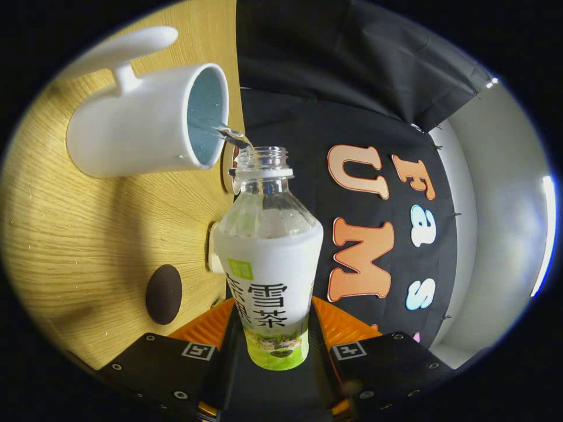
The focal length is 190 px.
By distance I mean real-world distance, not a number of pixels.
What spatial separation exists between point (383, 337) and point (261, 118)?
94.7 cm

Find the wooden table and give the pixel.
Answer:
(90, 235)

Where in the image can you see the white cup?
(147, 120)

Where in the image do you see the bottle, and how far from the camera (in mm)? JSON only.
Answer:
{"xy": [268, 258], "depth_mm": 79}

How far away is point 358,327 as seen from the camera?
0.283 ft

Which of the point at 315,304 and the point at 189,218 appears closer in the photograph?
the point at 315,304

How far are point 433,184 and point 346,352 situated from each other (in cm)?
125.8

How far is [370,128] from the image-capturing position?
902 millimetres

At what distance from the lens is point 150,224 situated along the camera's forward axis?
0.201m

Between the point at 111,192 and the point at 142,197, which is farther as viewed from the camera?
the point at 142,197

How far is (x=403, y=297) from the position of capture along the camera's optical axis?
66.2 centimetres

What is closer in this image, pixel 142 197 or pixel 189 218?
pixel 142 197

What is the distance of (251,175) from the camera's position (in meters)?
0.086

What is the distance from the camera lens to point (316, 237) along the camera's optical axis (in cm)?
8.7

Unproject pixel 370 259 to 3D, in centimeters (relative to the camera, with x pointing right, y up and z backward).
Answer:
(35.4, -21.5, -67.9)

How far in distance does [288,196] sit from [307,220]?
16 mm

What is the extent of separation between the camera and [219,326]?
91 mm

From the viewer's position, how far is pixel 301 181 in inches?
29.24

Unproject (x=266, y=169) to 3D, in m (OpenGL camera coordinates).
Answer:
(-0.007, 0.022, -0.085)

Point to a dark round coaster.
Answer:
[164,295]

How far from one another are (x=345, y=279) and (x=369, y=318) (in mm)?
254
